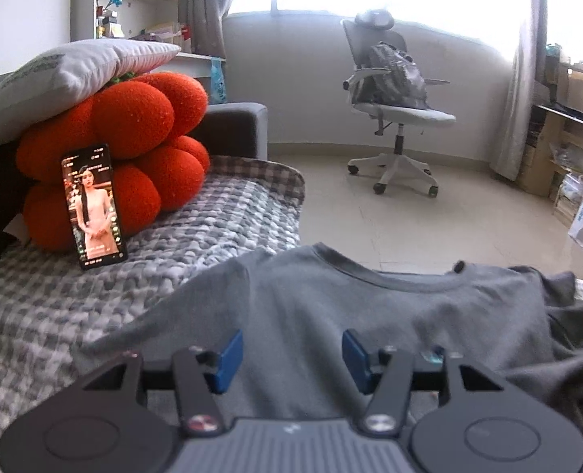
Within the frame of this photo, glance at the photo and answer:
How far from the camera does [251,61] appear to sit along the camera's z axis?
187.9cm

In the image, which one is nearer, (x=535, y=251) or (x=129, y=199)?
(x=129, y=199)

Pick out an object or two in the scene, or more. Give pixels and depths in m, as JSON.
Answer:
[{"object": "white pillow", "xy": [72, 73], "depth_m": 0.284}, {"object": "office chair", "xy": [396, 113], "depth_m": 1.378}, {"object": "lit phone", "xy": [93, 206], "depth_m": 0.354}, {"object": "grey T-shirt", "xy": [375, 315], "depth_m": 0.251}, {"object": "red knotted cushion", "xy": [133, 153], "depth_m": 0.404}]

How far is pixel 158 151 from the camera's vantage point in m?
0.454

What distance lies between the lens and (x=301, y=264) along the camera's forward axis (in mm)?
313

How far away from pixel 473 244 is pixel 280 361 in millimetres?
1232

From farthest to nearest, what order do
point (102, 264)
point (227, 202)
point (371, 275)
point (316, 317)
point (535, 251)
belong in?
1. point (535, 251)
2. point (227, 202)
3. point (102, 264)
4. point (371, 275)
5. point (316, 317)

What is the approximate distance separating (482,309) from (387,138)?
208.4 centimetres

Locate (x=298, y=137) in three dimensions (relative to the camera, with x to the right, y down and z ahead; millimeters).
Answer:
(50, -735, 2149)

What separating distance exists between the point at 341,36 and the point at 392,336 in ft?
7.169

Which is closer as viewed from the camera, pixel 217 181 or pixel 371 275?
pixel 371 275

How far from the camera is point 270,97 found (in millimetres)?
2008

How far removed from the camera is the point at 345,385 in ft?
0.621

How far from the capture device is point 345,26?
141.5 cm

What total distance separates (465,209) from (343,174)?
75.6cm

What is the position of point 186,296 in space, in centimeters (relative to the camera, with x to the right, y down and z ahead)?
(-9.9, 5.5, 27.1)

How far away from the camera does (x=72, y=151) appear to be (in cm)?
32.8

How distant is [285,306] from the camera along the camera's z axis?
26.0 centimetres
